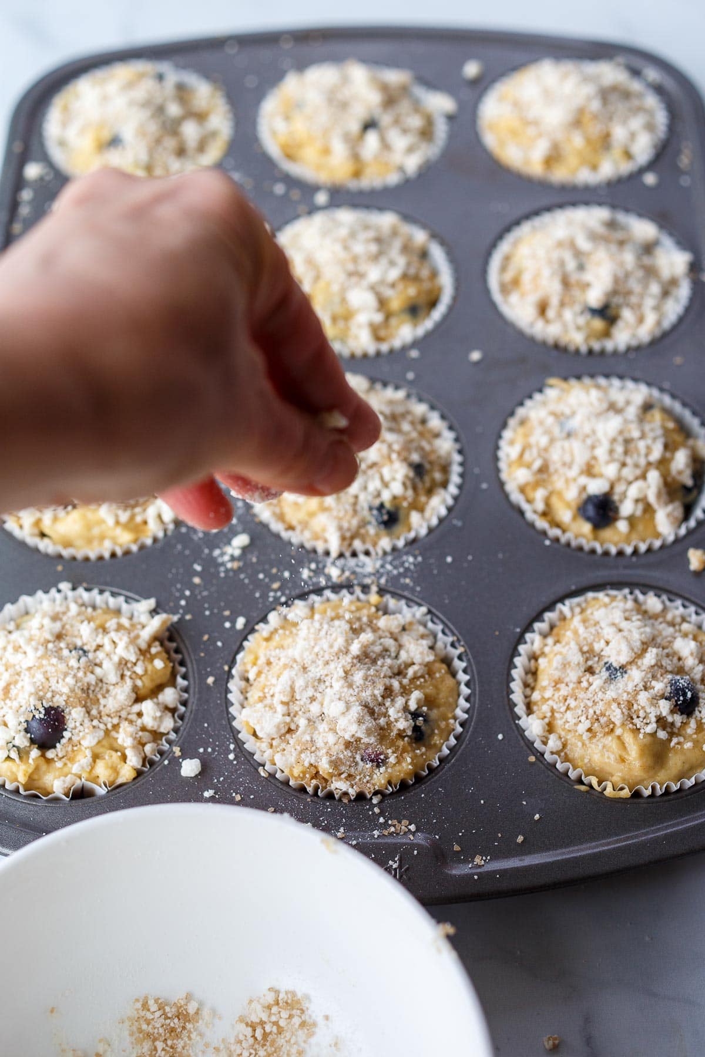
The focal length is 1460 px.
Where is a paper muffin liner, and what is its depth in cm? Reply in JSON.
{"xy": [386, 607], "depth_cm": 42.9}
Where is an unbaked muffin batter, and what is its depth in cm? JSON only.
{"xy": [347, 694], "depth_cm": 40.0}
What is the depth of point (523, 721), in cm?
40.9
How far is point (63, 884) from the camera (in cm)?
33.5
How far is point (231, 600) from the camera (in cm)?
42.9
